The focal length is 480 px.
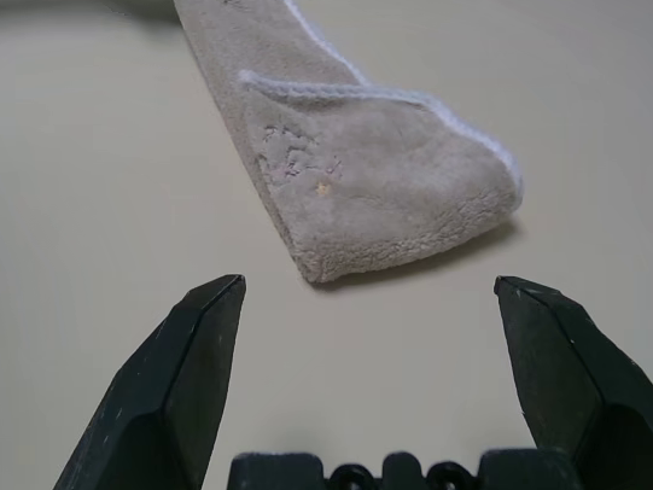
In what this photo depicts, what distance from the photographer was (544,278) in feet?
0.88

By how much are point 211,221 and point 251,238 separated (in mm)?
24

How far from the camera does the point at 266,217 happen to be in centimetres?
26.2

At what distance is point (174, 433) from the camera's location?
3.03 inches

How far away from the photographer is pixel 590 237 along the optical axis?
0.984 ft

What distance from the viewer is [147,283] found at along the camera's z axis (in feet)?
0.72

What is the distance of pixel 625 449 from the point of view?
72mm

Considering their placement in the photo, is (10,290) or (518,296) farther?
(10,290)

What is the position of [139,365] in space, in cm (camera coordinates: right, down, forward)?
(-3.3, 2.1, 8.3)

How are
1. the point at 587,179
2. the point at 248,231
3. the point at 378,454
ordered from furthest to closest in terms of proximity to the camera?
the point at 587,179, the point at 248,231, the point at 378,454

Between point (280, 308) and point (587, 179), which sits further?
point (587, 179)

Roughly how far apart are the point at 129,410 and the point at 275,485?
2.9cm

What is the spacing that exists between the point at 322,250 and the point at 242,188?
0.08m

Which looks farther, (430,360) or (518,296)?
(430,360)

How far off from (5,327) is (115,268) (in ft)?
0.17

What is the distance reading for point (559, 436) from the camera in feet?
0.28

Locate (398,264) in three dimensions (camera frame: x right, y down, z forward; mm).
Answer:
(37, 10, 246)

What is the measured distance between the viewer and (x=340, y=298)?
0.23 meters

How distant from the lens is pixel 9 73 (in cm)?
32.2

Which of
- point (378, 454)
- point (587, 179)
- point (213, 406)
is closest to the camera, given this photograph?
point (213, 406)

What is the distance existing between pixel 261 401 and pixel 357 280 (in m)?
0.08

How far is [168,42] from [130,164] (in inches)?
6.41

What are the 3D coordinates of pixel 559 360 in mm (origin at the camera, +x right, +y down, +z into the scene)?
(43, 22, 88)
